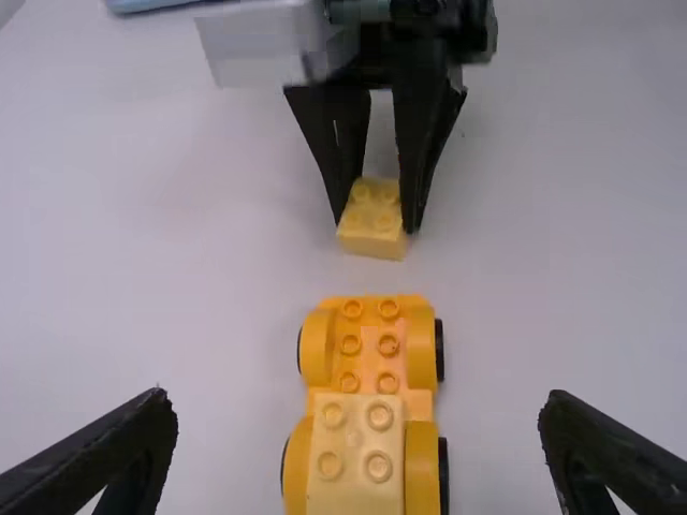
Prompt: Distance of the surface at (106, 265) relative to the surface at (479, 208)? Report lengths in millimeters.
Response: Approximately 224 millimeters

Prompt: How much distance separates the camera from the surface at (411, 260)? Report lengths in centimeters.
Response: Approximately 21.8 centimeters

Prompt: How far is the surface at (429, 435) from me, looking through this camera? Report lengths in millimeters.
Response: Approximately 145 millimeters

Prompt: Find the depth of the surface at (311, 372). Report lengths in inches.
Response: Approximately 6.6 inches

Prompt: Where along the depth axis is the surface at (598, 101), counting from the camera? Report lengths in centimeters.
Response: Approximately 24.9 centimeters

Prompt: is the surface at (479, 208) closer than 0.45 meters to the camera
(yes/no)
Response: Yes

